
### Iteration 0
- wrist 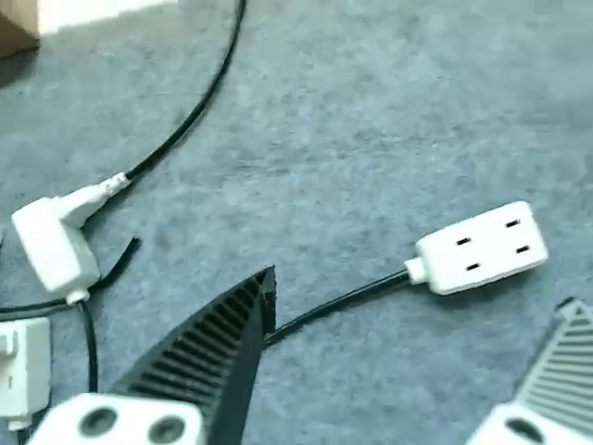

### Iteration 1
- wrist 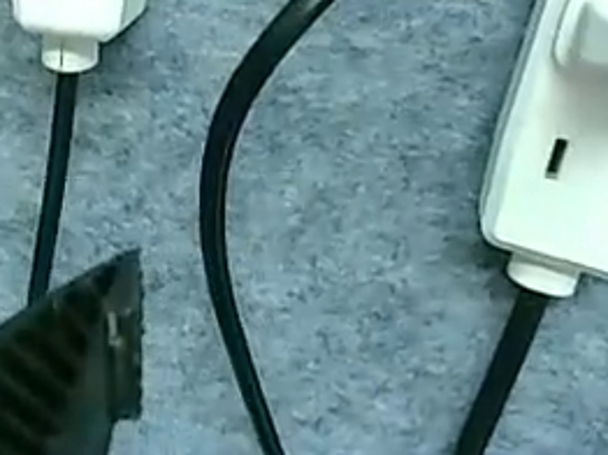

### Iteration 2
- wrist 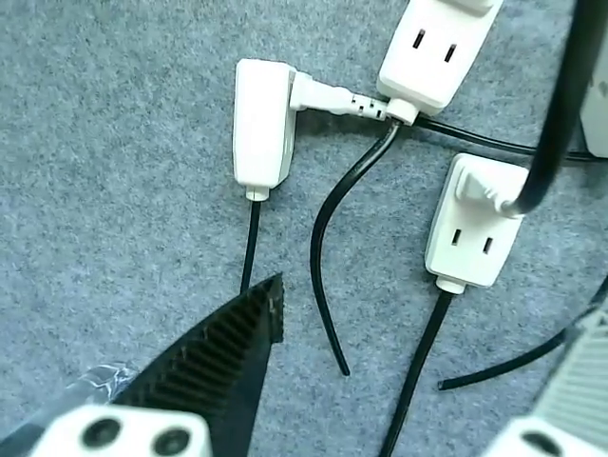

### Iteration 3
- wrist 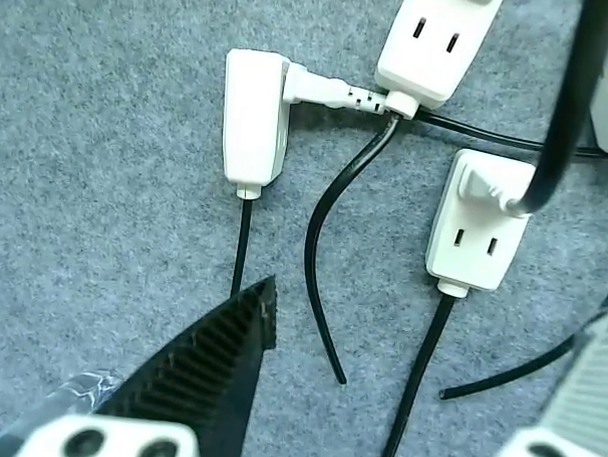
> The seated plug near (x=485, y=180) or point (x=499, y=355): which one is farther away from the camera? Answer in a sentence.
My answer is point (x=499, y=355).
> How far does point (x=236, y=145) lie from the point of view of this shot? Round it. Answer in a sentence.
The depth is 0.17 meters.
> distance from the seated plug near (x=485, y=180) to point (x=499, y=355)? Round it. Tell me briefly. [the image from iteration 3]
0.09 meters
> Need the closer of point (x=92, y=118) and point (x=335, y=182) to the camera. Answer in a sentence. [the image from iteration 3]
Point (x=335, y=182) is closer.
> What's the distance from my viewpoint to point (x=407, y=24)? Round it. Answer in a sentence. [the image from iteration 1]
That's 0.18 meters.
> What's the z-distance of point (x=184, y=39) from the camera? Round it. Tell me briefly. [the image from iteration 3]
Roughly 0.19 meters.
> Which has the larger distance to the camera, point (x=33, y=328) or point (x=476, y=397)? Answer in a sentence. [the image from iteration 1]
Point (x=476, y=397) is the more distant one.
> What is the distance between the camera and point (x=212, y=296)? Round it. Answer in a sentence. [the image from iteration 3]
That's 0.21 meters.
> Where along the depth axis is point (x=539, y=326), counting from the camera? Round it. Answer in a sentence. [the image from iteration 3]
I'd say 0.19 meters.
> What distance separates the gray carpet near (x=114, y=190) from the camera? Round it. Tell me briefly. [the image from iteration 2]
0.21 meters.
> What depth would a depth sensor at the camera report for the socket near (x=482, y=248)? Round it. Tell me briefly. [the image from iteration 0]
0.18 meters or so.
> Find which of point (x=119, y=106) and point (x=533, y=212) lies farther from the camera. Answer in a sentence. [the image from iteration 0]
Point (x=119, y=106) is further.
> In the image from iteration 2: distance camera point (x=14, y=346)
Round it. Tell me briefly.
About 0.25 meters.
